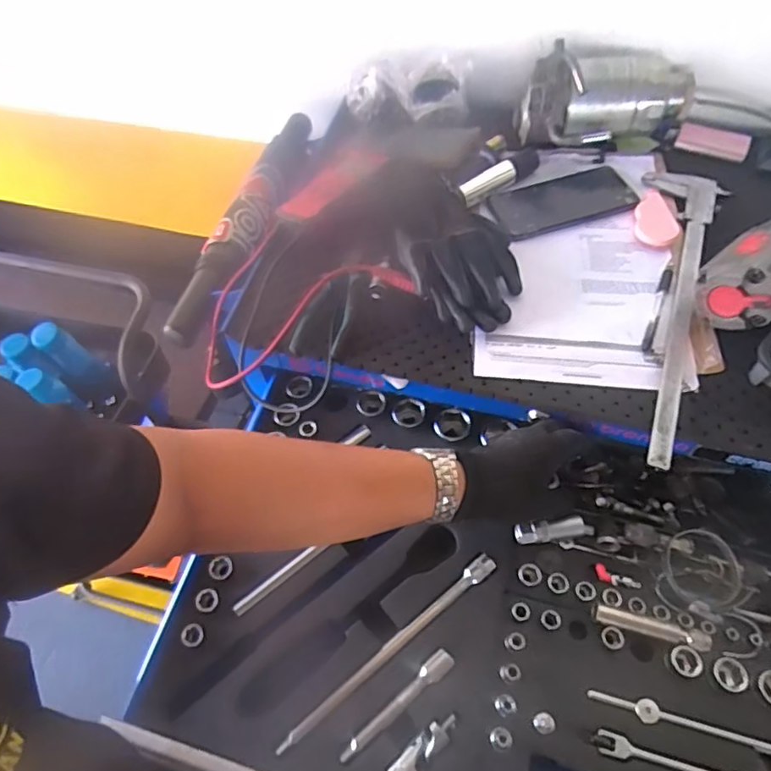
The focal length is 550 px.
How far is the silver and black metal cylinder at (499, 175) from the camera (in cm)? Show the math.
Endpoints: (462, 199), (538, 153)
Real size ≈ 10.7 cm
Size in pixels = sqrt((538 - 462)^2 + (199 - 153)^2) = 89 px
Depth = focal length * real size / size in pixels = 550 * 10.7 / 89 = 66.1 cm
